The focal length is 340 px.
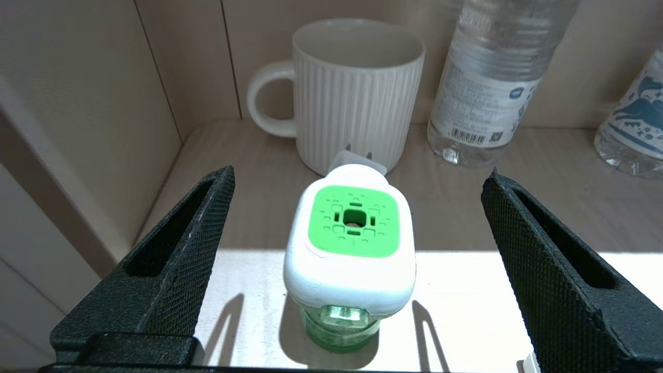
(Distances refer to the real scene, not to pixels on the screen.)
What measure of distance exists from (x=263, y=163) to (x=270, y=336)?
14.4 centimetres

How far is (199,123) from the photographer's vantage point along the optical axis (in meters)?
0.317

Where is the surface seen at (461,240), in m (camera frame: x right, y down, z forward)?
(0.090, 0.033, 0.229)

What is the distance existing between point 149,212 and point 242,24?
0.160m

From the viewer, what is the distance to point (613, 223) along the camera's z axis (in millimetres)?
245

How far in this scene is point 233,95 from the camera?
0.308 metres

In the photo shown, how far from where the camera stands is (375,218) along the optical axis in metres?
0.131

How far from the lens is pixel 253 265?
8.26 inches

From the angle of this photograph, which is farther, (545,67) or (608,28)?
(608,28)

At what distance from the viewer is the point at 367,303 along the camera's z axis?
11.7 centimetres

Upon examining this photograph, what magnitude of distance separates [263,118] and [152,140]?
8.0 centimetres

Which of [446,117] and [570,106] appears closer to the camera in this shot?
[446,117]

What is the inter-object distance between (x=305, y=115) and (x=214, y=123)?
124 mm

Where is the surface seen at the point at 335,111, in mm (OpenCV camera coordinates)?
(3, -52, 220)

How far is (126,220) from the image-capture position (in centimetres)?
20.8

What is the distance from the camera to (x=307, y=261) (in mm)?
120

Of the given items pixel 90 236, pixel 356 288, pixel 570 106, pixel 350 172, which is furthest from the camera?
pixel 570 106

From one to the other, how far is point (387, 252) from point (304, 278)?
31 millimetres

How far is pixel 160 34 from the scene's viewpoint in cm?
25.0

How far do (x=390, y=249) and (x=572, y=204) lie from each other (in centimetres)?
21.5

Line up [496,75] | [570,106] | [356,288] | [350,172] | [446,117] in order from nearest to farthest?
[356,288] < [350,172] < [496,75] < [446,117] < [570,106]

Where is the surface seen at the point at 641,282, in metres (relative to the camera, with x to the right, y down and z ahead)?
(0.195, 0.057, 0.208)
